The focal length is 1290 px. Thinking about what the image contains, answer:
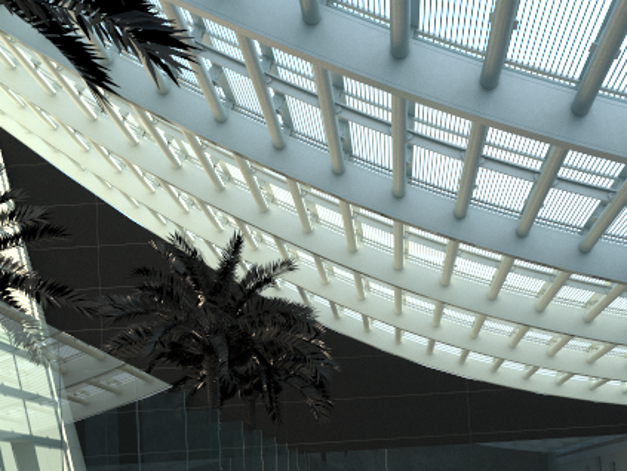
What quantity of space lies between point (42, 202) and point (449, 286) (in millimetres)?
17724

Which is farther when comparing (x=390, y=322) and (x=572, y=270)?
(x=390, y=322)

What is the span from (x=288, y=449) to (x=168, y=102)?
1181 cm

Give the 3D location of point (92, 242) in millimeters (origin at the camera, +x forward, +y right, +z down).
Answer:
(38808, -6470, 251)

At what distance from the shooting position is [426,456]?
117ft

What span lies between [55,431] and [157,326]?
17105 mm

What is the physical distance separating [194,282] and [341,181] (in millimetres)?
7336

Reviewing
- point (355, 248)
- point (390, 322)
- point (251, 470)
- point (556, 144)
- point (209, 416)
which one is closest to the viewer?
point (556, 144)

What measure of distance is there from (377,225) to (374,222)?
73mm

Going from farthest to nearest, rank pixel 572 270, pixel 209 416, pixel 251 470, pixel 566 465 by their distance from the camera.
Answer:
1. pixel 566 465
2. pixel 251 470
3. pixel 572 270
4. pixel 209 416

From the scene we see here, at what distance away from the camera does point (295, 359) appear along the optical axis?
113 feet

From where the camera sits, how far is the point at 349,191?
1931cm

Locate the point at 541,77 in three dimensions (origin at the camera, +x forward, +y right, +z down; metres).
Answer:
(13.27, 2.33, -1.59)

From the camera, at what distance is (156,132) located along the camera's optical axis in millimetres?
23475

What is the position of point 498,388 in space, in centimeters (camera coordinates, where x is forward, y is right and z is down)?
(3716, 539, 446)

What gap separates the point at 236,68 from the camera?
16721 mm

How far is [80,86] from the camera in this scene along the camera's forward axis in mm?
24784

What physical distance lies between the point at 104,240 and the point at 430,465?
461 inches

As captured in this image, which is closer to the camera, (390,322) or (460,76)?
(460,76)

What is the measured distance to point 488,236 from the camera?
19.0 meters

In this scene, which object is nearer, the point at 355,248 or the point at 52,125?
the point at 355,248

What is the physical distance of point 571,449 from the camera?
35378 mm

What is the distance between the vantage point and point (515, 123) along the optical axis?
13101mm
